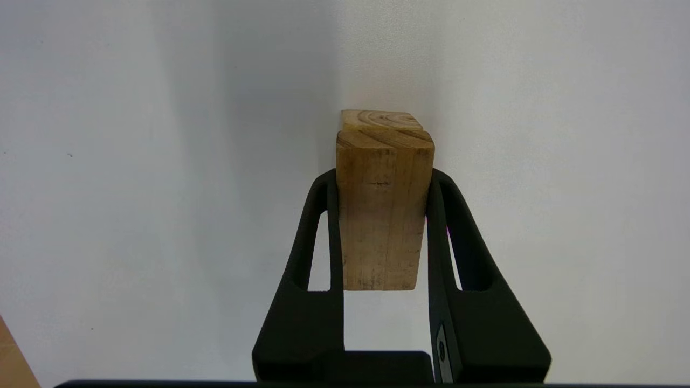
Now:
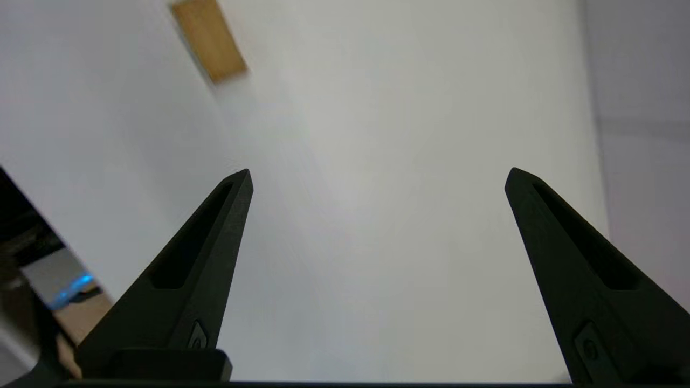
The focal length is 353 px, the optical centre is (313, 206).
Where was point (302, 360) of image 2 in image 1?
out of view
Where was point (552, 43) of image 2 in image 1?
out of view
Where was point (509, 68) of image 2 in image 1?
out of view
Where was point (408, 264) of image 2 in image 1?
out of view
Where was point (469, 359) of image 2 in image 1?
out of view
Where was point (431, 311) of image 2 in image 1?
out of view
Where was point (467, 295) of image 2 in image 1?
out of view
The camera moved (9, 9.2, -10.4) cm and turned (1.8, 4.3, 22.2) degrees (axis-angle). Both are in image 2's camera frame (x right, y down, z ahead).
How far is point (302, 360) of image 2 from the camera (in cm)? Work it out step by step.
In image 1: out of view, so can't triangulate
Depth by eye ~ 45.5 cm
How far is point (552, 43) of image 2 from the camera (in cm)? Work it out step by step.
In image 1: out of view, so can't triangulate
Depth by eye ~ 42.4 cm
